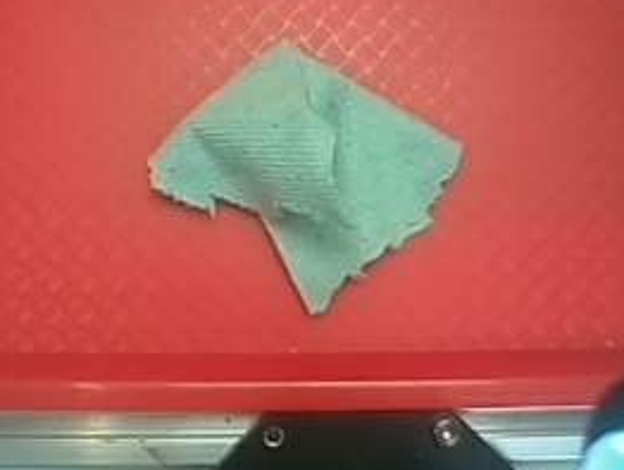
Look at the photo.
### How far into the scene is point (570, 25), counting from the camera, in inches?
11.7 inches, roughly.

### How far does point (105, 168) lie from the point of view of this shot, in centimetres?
That's 28.6 centimetres.

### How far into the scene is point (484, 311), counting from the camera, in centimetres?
29.1 centimetres.

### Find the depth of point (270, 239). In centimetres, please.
About 28.7 centimetres.

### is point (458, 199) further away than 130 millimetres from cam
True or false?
true

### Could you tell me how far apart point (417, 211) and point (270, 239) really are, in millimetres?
Around 55 millimetres.

